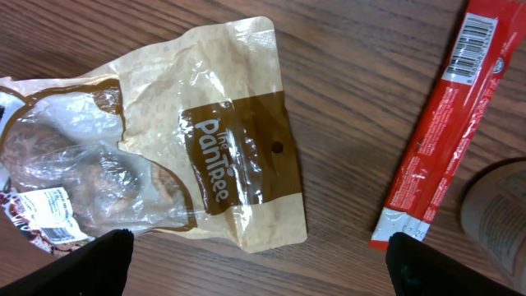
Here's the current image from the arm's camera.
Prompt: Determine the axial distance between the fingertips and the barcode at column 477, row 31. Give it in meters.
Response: 0.074

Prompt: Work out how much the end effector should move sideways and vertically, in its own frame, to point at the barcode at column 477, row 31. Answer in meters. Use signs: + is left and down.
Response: [-0.109, -0.069]

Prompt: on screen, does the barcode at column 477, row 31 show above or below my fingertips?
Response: above

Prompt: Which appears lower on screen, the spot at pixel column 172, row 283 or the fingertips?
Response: the spot at pixel column 172, row 283

